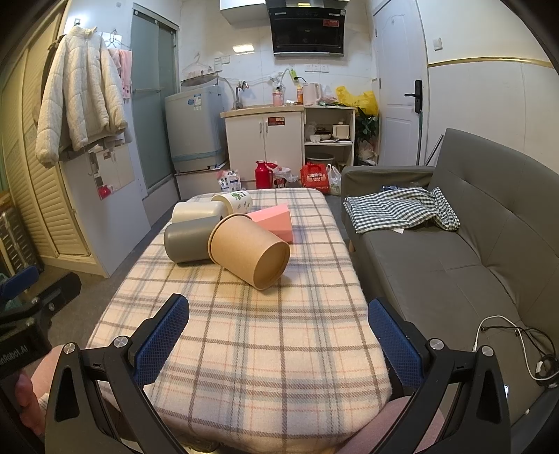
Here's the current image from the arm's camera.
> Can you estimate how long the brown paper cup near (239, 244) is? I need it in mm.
116 millimeters
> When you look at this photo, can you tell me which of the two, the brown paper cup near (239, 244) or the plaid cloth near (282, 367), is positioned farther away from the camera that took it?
the brown paper cup
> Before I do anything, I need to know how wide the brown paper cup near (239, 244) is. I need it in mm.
73 millimeters
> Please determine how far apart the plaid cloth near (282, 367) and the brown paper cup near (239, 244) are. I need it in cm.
15.8 centimeters
